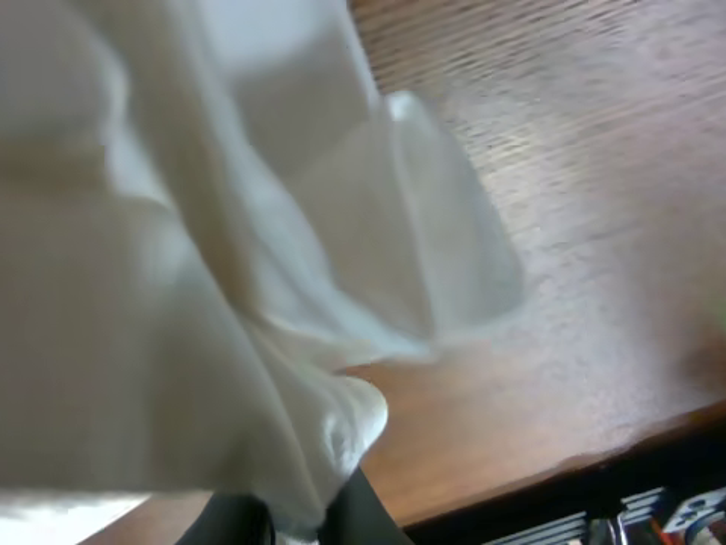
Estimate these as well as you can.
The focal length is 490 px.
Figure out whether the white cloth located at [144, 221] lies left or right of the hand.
Left.
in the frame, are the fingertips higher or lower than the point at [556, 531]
Higher.
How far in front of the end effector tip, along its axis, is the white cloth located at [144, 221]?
3.3 cm.
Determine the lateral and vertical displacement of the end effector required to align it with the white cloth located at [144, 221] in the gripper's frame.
3.4 cm to the left / 3.5 cm up.
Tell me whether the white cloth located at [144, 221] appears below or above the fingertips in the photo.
Above.
